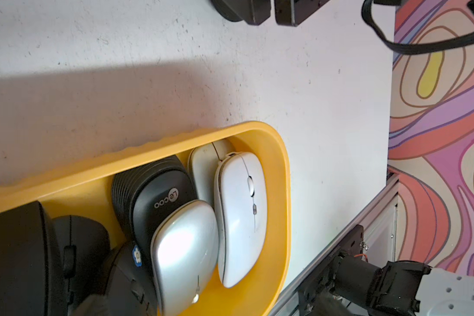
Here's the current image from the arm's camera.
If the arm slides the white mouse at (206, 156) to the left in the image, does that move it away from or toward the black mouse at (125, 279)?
Toward

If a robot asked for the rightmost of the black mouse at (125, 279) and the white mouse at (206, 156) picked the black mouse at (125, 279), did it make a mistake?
Yes

